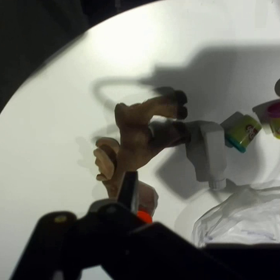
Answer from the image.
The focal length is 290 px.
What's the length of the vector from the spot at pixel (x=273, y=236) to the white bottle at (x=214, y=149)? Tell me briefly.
25.6 centimetres
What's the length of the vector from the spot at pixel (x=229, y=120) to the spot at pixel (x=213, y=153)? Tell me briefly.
7.6 centimetres
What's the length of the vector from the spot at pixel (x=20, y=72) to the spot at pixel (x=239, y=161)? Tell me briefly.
102.4 centimetres
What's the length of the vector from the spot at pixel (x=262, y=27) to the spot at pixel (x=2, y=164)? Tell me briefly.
52.2 centimetres
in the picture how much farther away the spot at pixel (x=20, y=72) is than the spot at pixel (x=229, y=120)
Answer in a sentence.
It's 71.8 centimetres farther away.
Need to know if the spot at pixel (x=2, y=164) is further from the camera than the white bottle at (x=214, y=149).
Yes
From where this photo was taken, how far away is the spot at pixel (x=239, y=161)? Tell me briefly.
53.4 centimetres from the camera.
